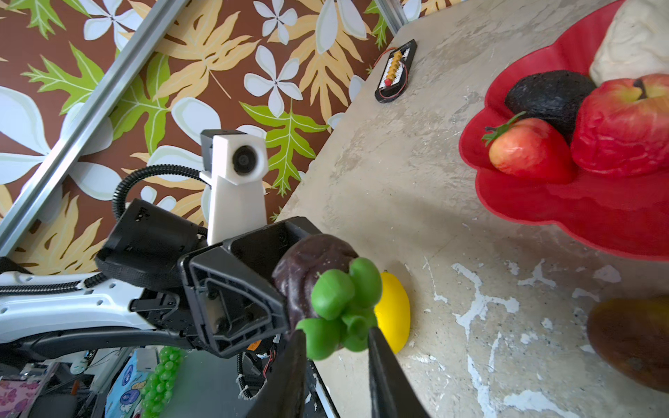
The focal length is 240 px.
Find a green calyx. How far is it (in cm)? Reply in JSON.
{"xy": [345, 295], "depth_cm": 10.6}
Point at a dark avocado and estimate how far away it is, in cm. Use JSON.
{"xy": [551, 93], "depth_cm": 23.6}
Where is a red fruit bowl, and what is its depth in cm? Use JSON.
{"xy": [612, 212], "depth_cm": 20.6}
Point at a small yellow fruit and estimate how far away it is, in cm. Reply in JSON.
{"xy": [391, 309], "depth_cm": 25.4}
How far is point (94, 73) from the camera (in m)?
0.427
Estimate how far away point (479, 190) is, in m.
0.246
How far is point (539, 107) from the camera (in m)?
0.244
